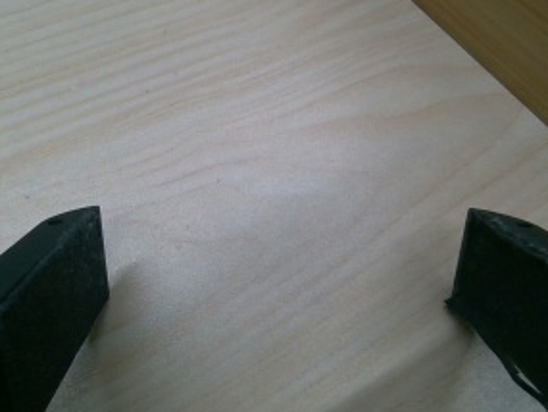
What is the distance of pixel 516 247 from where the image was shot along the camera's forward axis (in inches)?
2.97

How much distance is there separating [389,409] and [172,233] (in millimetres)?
64

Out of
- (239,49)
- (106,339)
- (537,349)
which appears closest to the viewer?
(537,349)

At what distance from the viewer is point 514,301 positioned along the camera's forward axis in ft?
0.249

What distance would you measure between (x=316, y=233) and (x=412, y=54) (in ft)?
0.243

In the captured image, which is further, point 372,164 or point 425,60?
point 425,60

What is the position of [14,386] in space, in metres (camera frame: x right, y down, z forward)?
(-0.038, 0.026, 0.058)

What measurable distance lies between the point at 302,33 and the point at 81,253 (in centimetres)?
10.5

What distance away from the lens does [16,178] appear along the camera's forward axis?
111mm

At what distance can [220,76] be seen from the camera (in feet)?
0.435

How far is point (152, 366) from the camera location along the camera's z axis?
0.296ft

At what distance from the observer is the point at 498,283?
0.079m

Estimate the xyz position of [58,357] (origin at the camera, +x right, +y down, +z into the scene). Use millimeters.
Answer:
(-38, 26, 70)

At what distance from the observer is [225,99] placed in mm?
128

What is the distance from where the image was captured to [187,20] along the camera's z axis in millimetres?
145

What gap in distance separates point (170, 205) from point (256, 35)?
0.229ft

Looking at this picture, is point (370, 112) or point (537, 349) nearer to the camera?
point (537, 349)

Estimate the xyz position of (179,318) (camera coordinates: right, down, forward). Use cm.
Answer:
(-2.2, 2.6, 9.6)

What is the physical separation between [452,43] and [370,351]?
10.7cm

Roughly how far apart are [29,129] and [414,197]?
11.2 cm

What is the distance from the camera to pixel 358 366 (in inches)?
3.65

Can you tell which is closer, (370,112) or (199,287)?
(199,287)

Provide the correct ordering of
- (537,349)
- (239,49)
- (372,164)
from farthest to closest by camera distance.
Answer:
(239,49), (372,164), (537,349)
